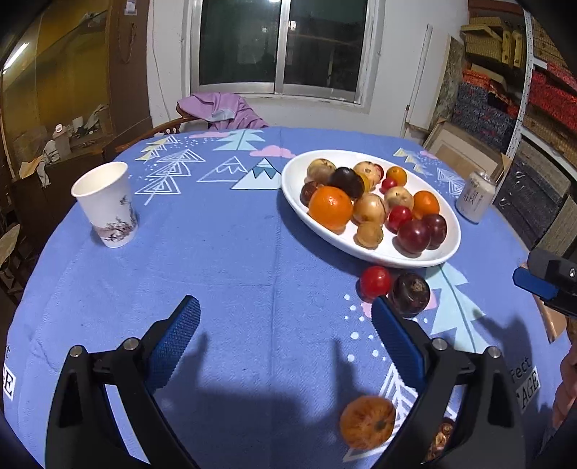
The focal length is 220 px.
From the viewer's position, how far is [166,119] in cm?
109.9

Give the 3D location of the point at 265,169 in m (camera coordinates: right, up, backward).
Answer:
(-0.033, 0.113, -0.356)

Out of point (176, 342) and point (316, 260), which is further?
point (316, 260)

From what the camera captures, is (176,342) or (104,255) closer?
(176,342)

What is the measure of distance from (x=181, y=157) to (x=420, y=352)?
455 mm

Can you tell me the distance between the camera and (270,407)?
12.0 cm

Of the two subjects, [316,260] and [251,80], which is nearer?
[316,260]

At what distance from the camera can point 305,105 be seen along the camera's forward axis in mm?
1183

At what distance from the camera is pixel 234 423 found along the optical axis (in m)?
0.108

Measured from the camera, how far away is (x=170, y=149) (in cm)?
41.2

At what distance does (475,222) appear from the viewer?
0.308 meters

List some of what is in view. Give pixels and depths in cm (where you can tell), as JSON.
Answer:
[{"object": "orange fruit", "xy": [366, 421]}, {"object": "white plate", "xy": [289, 183], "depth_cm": 26.9}, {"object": "red tomato", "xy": [375, 282], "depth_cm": 17.7}, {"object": "drink can", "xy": [474, 198]}, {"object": "paper cup", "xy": [107, 205], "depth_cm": 17.2}, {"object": "dark purple fruit", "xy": [347, 181], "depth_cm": 22.5}]

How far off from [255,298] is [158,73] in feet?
4.676

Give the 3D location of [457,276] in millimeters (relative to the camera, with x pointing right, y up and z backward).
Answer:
(218, -49, -216)

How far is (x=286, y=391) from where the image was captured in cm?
13.0

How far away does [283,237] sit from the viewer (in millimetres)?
242

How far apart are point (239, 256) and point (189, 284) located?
0.057 metres

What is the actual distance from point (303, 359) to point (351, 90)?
1580 millimetres
